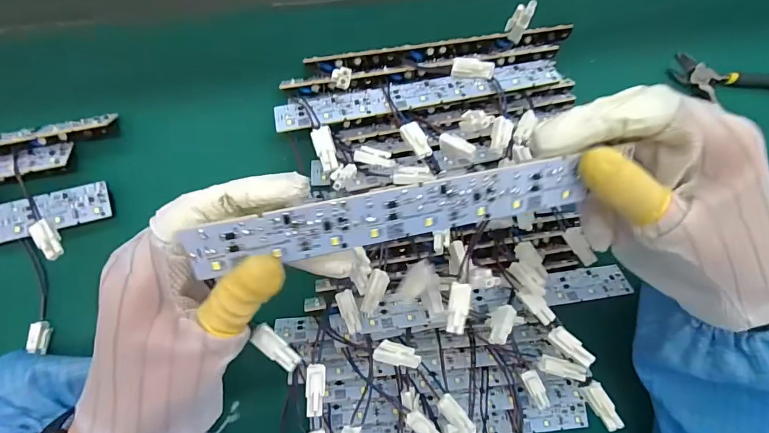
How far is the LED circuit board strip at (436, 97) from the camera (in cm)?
28.5
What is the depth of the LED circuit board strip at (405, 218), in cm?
17.5
